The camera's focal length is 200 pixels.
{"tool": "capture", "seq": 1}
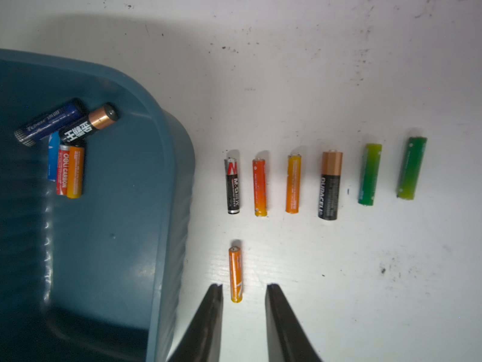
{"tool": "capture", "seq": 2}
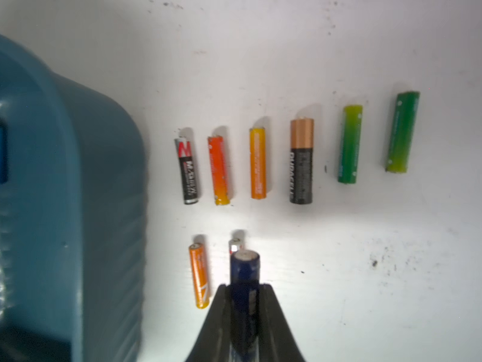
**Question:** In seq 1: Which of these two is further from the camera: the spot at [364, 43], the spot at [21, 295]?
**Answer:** spot at [21, 295]

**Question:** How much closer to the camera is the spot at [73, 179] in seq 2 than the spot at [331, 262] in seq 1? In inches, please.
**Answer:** 3.4

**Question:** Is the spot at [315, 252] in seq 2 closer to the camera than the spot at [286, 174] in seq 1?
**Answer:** yes

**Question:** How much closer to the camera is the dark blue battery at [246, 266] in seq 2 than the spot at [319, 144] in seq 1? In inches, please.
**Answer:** 3.1

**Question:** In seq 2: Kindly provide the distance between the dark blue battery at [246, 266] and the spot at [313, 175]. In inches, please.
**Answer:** 3.0

